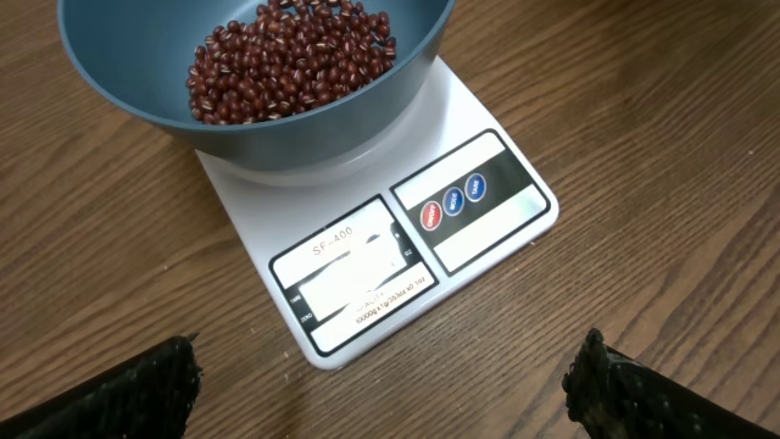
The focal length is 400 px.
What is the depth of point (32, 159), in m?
0.26
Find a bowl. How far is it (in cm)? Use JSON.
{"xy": [131, 38], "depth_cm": 18.9}
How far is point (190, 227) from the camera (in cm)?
23.1
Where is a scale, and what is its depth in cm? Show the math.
Pixel: (372, 229)
Edge pixels: (256, 267), (501, 129)
Apparent size = √((501 − 256)² + (267 − 129)²) = 281 px
Real size ≈ 15.1 cm
Distance = focal length × real size ÷ apparent size = 400 × 15.1 ÷ 281 = 21.5 cm
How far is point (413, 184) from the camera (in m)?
0.21
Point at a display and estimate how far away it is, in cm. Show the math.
Pixel: (354, 272)
Edge pixels: (293, 311), (408, 237)
Apparent size = √((408 − 293)² + (311 − 237)²) = 137 px
Real size ≈ 6.8 cm
Distance = focal length × real size ÷ apparent size = 400 × 6.8 ÷ 137 = 19.9 cm
